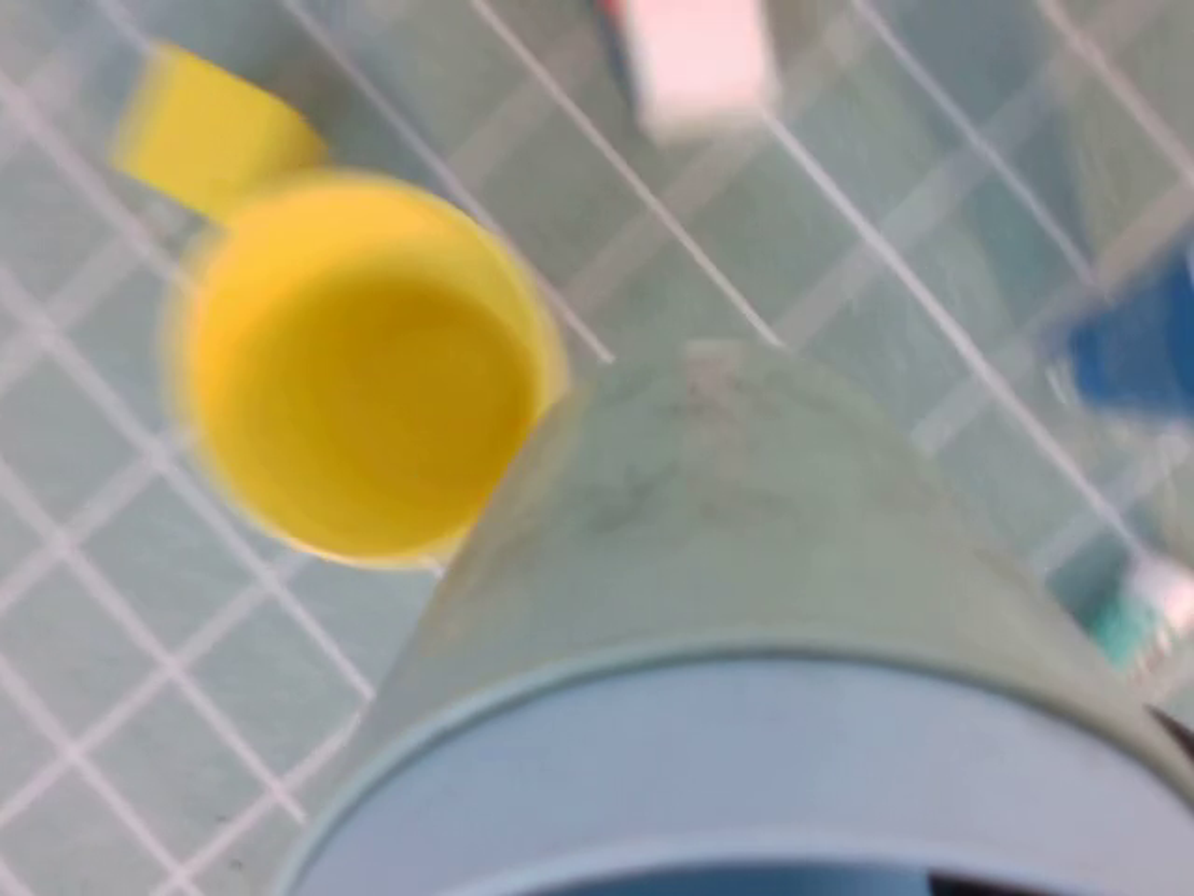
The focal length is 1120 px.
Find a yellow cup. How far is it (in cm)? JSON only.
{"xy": [357, 374], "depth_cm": 30.0}
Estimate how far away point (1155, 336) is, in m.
0.244
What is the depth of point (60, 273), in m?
0.321
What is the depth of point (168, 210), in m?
0.320
